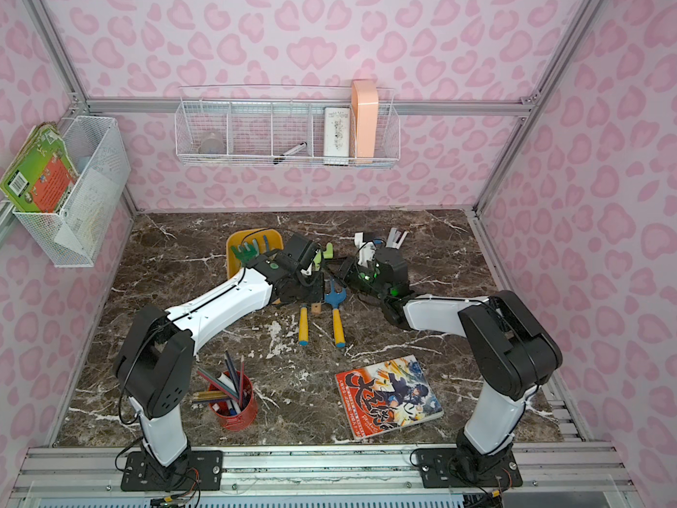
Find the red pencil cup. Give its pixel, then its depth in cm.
(231, 398), 79.3 cm
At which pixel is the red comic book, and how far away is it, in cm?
(385, 396), 82.8 cm
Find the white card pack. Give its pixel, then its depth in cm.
(336, 121), 93.8 cm
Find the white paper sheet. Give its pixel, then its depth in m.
(94, 192), 0.886 m
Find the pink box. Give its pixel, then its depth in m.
(364, 92), 0.838 m
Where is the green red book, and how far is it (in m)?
(38, 177), 0.725 m
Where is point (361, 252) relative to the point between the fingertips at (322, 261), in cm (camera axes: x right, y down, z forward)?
8.7, -2.4, -5.7
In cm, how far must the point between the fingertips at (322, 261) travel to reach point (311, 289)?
15.3
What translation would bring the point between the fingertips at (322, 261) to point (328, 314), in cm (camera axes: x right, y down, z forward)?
2.2, 14.8, 6.2
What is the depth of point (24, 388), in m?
0.777
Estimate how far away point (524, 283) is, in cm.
107.1
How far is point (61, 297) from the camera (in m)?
0.906
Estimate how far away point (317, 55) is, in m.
0.897
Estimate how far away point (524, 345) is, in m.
0.510
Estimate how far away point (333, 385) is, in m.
0.865
